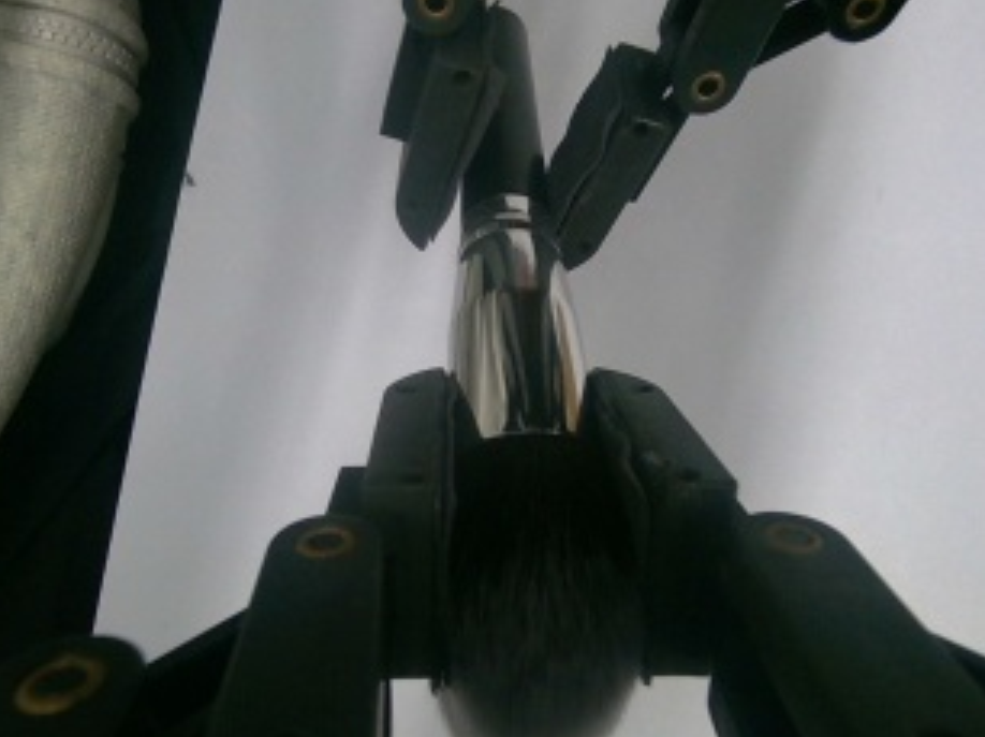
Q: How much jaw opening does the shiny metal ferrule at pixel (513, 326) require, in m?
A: Something like 0.015 m.
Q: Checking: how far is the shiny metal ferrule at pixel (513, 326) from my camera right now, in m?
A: Maybe 0.086 m.
